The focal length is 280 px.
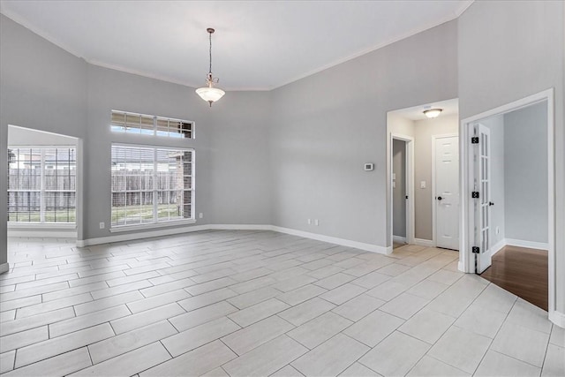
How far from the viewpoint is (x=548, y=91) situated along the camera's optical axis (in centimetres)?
259

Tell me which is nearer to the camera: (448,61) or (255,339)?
(255,339)

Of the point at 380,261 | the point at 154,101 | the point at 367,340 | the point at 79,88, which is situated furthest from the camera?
the point at 154,101

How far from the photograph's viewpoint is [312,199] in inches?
245

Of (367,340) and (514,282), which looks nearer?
(367,340)

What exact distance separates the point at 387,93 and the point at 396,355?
4.14m

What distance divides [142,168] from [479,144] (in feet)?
21.7

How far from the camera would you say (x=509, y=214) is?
18.8 feet

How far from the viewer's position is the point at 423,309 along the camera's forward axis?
2881 millimetres

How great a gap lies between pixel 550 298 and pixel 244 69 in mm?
5991

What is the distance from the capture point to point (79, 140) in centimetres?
556

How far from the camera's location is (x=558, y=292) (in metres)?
2.53

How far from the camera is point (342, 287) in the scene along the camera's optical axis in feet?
11.4

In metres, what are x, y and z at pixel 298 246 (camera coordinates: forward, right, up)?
(5.53, 0.33, -1.16)

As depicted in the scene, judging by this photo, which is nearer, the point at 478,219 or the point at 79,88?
the point at 478,219

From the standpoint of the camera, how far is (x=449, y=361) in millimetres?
2049

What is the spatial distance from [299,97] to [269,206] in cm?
282

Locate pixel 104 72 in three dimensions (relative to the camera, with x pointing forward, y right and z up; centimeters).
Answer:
(578, -370, 241)

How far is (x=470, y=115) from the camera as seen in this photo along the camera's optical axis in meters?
3.81

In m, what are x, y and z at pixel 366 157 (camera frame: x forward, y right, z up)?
(5.19, 1.58, 0.58)

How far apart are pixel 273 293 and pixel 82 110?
207 inches

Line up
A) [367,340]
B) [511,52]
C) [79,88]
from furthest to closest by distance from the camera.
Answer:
[79,88], [511,52], [367,340]

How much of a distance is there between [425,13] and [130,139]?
20.0 ft
